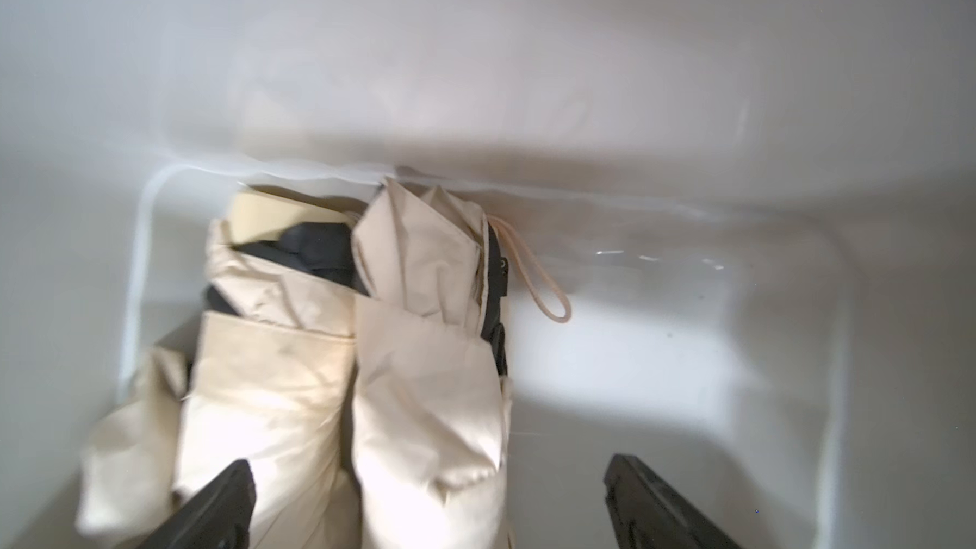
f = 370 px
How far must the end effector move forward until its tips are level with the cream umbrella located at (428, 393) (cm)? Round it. The cream umbrella located at (428, 393): 3 centimetres.
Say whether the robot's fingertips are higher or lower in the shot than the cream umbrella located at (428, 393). In the shot, the robot's fingertips appear lower than the cream umbrella located at (428, 393).
